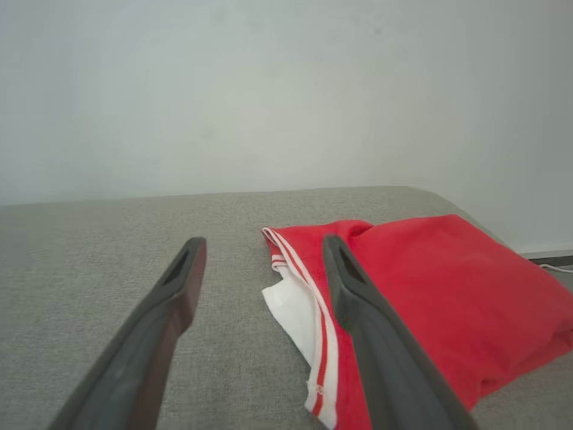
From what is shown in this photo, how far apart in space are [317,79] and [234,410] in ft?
1.520

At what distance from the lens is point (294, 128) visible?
1.673 feet

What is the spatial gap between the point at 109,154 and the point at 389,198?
1.490 ft

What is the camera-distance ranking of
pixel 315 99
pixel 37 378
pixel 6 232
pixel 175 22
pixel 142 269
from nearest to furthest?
pixel 37 378 → pixel 142 269 → pixel 6 232 → pixel 175 22 → pixel 315 99

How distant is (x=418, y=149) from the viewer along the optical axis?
1.804ft

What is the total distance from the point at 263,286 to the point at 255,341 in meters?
0.051

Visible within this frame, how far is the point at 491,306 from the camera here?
0.187m

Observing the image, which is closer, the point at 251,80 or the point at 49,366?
the point at 49,366

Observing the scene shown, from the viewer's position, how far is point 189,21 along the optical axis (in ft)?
1.397

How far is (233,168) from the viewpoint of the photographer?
0.530 m

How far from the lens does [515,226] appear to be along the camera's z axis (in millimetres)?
657

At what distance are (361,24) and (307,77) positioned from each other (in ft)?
0.338

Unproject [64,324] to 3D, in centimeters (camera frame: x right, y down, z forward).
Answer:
(-15.4, 7.6, 19.1)

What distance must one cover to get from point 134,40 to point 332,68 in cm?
29.3

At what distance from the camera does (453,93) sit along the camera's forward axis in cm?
51.3

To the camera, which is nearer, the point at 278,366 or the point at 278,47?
the point at 278,366

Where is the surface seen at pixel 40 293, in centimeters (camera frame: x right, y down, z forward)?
(-19.0, 6.0, 21.3)

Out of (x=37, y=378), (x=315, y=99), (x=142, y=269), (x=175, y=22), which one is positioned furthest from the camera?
(x=315, y=99)

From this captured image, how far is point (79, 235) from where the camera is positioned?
0.282m

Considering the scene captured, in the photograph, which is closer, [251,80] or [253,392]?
[253,392]

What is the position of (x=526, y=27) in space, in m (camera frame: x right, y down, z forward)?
(0.374, -0.293, 0.477)

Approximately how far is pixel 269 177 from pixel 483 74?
0.391 m

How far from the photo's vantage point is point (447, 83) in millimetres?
504
